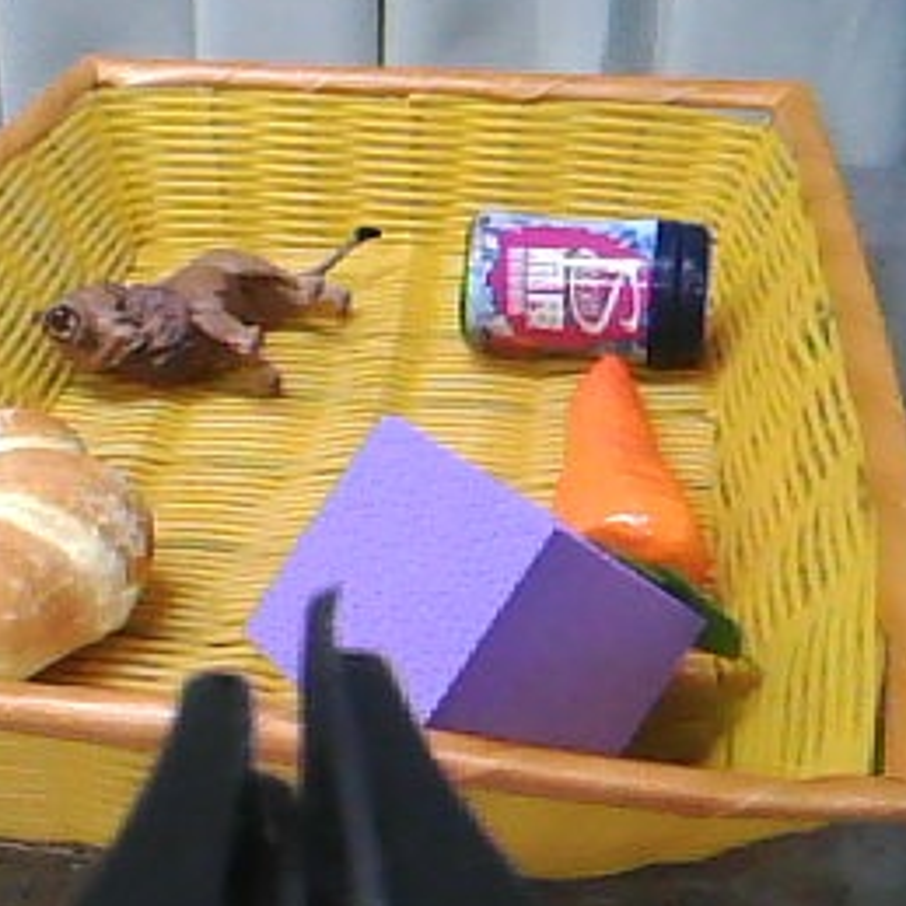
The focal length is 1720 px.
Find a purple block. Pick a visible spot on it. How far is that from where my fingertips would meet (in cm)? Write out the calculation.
Where the fingertips would meet: at (302, 799), depth ≈ 11.7 cm
Purple block: at (515, 631), depth ≈ 34.2 cm
Forward = object depth - fingertip depth = 34.2 - 11.7 = 22.5 cm
Right of the fingertips ≈ 4.8 cm
Down from the fingertips ≈ 2.9 cm
Distance = √(forward² + right² + down²) = √(22.5² + 4.8² + 2.9²) = 23.2 cm
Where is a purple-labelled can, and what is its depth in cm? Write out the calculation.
Pixel: (554, 281)
Opposite edges: (468, 277), (708, 297)
Span in pixels = √((708 - 468)² + (297 - 277)²) = 241 px
Actual span ≈ 7.6 cm
Depth = focal length · actual span / span in pixels = 1720 · 7.6 / 241 = 54.2 cm
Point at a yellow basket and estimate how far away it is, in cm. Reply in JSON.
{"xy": [148, 159], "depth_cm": 67.0}
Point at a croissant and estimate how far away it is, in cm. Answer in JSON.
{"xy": [26, 561], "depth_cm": 40.9}
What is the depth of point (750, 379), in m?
0.52
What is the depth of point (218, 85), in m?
0.66
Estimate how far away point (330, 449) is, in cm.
54.2
